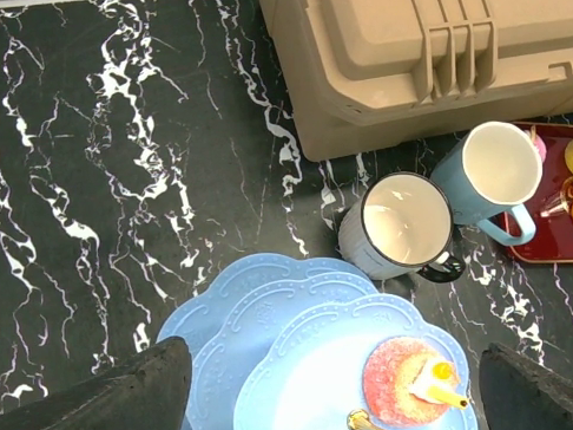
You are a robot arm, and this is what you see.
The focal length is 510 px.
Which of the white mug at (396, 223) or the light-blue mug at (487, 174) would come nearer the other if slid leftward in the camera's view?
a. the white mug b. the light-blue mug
b
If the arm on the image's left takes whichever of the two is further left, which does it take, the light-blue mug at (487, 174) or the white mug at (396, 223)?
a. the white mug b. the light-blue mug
a
